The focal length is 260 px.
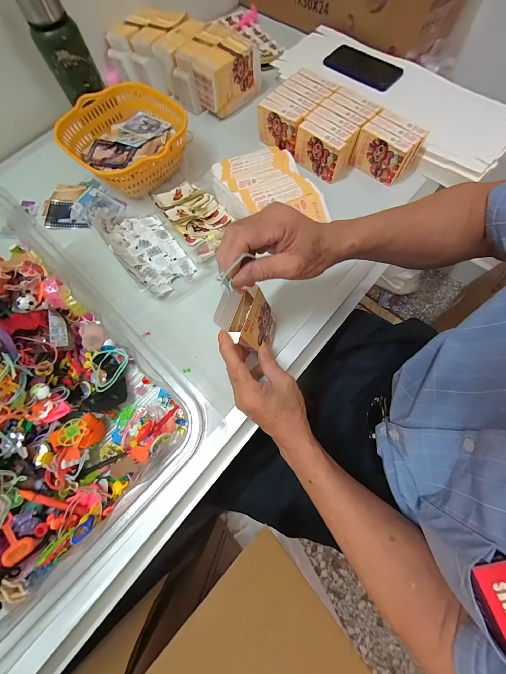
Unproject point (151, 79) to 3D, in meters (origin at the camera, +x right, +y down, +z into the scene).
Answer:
(-0.225, -0.573, 0.572)

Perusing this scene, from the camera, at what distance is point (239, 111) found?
0.585 m

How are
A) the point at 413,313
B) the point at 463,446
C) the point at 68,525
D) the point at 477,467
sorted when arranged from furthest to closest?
1. the point at 413,313
2. the point at 68,525
3. the point at 463,446
4. the point at 477,467

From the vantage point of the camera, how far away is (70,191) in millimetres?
501

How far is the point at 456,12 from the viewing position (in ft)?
2.192

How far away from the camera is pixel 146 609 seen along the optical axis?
1.010ft

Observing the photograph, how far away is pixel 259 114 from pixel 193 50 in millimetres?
193

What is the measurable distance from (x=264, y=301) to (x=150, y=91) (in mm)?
479

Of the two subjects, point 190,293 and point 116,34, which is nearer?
point 190,293

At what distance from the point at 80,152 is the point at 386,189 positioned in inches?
22.98

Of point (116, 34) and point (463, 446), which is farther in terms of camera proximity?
point (116, 34)

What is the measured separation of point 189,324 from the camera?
16.45 inches

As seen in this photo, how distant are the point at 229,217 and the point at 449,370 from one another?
15.32 inches

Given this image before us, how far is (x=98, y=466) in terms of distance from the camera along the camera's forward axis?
33.1 centimetres

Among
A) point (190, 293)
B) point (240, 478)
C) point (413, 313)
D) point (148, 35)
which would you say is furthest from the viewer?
point (413, 313)

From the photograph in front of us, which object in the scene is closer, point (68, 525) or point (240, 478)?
point (68, 525)

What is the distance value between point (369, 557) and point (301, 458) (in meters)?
0.111

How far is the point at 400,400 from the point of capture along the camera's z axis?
1.024ft

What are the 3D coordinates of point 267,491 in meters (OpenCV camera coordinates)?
(0.027, 0.283, 0.471)

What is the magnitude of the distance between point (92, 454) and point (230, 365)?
0.240 metres

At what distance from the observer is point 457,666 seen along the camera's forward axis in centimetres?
21.3

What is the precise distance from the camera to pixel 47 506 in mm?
300

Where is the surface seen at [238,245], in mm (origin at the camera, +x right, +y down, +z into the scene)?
(-13, -84, 238)
